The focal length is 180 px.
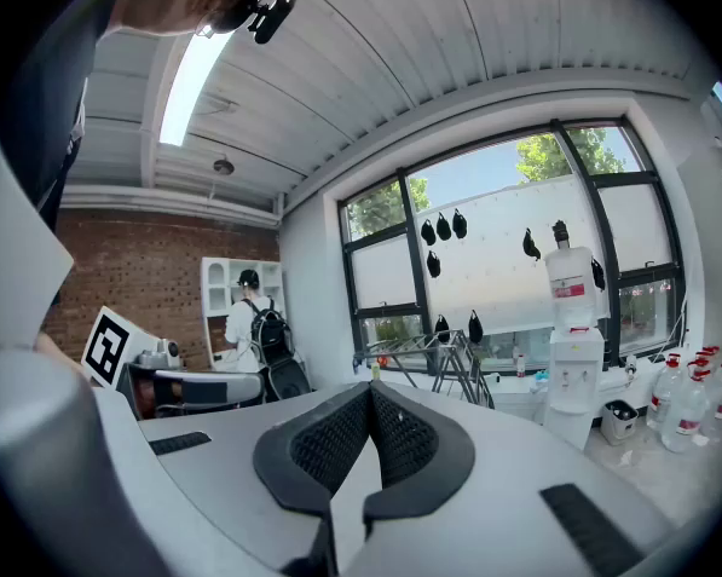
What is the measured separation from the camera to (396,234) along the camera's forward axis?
184.8 centimetres

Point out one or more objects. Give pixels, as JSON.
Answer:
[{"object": "drying rack", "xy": [440, 356]}]

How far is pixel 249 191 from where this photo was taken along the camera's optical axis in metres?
2.211

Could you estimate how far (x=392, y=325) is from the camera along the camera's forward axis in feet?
6.450

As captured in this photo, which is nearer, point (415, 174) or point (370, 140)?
point (370, 140)

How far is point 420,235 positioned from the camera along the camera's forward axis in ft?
5.653

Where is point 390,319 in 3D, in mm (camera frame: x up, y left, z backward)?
(-349, -321, -1981)

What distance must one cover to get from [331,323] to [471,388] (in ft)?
5.111

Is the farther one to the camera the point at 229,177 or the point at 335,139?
the point at 229,177

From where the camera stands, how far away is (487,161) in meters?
1.285

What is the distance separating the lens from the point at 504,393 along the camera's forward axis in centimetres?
96.9

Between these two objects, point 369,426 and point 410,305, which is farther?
point 410,305

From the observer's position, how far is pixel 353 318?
2198 millimetres

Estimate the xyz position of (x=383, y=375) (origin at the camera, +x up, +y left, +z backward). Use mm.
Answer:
(-920, -236, -1795)

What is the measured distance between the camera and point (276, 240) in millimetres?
2819

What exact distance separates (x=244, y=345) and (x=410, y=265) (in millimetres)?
1684

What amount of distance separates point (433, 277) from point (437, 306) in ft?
0.932

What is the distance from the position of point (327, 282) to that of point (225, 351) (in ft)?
4.794
